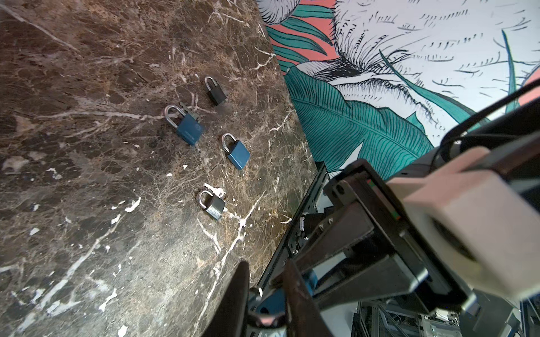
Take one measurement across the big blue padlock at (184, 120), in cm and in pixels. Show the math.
Real span: about 3.4 cm
Opposite edges: (175, 129), (192, 115)
Apparent span = sqrt((192 - 175)^2 + (129 - 115)^2) = 22 px
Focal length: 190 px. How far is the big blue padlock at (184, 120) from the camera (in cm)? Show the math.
Distance = focal length * real span / apparent span = 190 * 3.4 / 22 = 29.4 cm
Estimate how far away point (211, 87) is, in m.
0.370
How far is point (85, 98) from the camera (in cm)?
21.7
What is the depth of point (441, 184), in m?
0.071
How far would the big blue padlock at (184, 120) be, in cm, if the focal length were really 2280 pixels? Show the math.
Distance = focal length * real span / apparent span = 2280 * 3.4 / 22 = 352.4 cm
